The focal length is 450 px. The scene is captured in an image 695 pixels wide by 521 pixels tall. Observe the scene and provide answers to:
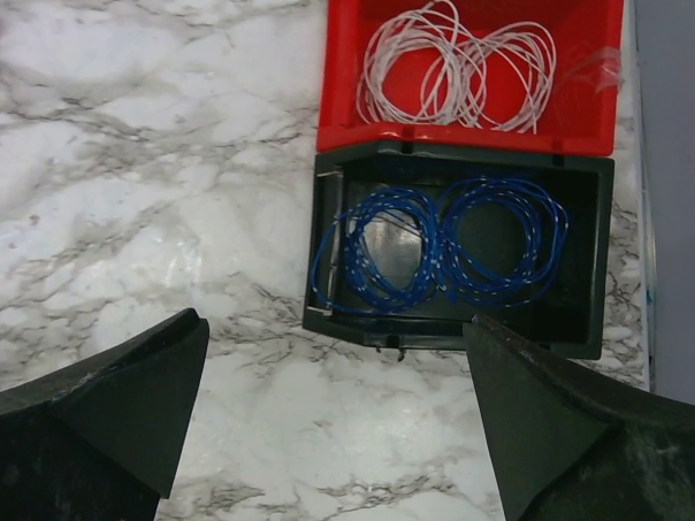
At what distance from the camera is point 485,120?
1.104ft

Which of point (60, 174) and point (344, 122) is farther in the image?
point (60, 174)

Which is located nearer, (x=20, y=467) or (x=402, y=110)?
(x=20, y=467)

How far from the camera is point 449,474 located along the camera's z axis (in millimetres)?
338

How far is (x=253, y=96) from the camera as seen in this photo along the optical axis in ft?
1.119

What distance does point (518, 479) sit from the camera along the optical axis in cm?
10.1

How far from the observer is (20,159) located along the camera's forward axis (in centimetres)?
33.5

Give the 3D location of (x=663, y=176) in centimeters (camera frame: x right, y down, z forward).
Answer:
(25.7, -6.8, 36.2)

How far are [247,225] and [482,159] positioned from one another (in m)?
0.174

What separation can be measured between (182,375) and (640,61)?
0.435 m

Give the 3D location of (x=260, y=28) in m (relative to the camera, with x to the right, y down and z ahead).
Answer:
(-0.066, -0.176, 0.343)

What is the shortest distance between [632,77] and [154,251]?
15.58 inches

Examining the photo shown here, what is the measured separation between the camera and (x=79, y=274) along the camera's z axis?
0.335m

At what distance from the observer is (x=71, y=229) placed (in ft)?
1.100

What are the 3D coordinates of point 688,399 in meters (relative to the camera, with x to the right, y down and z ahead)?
(0.258, 0.105, 0.333)

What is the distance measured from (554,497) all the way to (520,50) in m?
0.333

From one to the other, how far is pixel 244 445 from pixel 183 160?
0.218 m

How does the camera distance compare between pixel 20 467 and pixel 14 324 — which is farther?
pixel 14 324

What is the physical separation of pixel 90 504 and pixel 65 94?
1.137ft

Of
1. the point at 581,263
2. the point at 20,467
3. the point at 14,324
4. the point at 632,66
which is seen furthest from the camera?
the point at 632,66

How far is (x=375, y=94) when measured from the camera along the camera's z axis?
327 mm

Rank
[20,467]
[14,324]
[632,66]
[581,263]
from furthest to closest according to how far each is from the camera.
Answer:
[632,66] > [14,324] > [581,263] > [20,467]

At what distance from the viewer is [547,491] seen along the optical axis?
0.086m
